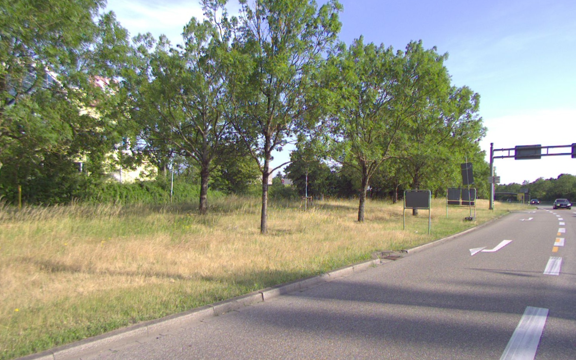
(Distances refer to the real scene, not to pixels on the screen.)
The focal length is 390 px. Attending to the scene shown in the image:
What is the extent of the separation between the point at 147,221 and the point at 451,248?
1035cm

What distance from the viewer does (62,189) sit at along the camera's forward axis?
88.8ft

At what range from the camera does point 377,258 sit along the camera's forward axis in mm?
9234

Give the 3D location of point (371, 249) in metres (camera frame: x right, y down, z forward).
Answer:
(2.18, 1.76, 10.46)

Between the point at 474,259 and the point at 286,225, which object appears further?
the point at 286,225

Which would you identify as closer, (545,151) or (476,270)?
(476,270)

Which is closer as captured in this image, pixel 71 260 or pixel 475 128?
pixel 71 260

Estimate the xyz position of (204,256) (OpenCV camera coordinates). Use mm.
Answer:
(-2016, 1767, 9207)

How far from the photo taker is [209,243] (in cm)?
1052

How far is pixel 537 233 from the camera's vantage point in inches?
641

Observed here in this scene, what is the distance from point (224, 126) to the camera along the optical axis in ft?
65.1

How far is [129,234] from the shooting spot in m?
11.8

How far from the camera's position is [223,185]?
39.2 meters

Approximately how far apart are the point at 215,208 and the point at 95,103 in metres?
12.5

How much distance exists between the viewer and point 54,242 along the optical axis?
31.4ft

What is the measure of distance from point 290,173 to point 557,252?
129 feet

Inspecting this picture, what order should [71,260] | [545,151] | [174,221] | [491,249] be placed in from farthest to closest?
1. [545,151]
2. [174,221]
3. [491,249]
4. [71,260]

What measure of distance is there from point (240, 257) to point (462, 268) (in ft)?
15.3

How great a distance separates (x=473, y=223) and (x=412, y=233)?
7.97 m

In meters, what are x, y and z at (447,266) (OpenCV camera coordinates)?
(3.42, 1.81, 8.63)

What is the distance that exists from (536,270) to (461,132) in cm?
1892

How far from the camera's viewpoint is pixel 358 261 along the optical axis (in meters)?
8.57

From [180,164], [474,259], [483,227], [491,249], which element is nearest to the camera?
[474,259]
